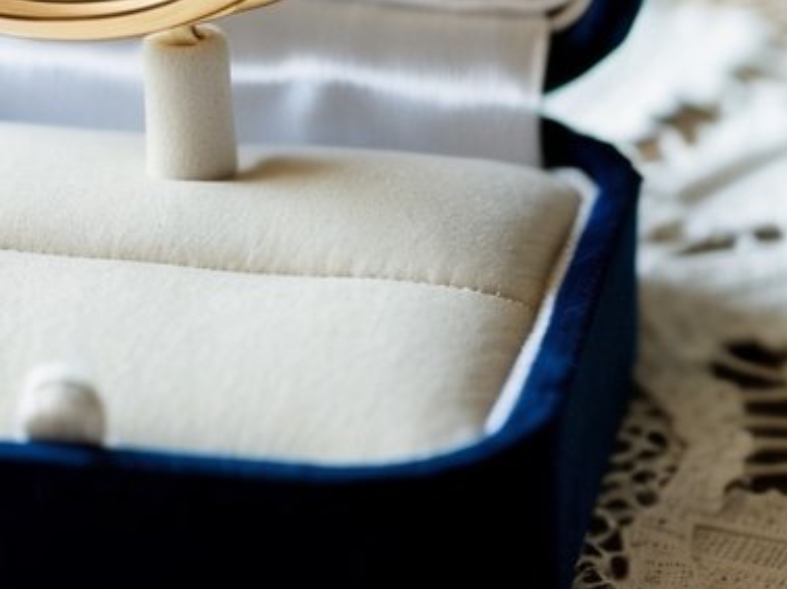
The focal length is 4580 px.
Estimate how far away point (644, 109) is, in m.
0.376
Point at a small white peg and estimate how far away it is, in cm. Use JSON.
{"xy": [188, 103], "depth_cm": 31.8}
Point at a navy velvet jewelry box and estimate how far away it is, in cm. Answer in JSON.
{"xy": [365, 92], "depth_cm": 33.9}
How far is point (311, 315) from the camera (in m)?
0.302
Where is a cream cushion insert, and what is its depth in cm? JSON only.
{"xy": [146, 296], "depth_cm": 30.5}
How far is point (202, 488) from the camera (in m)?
0.289
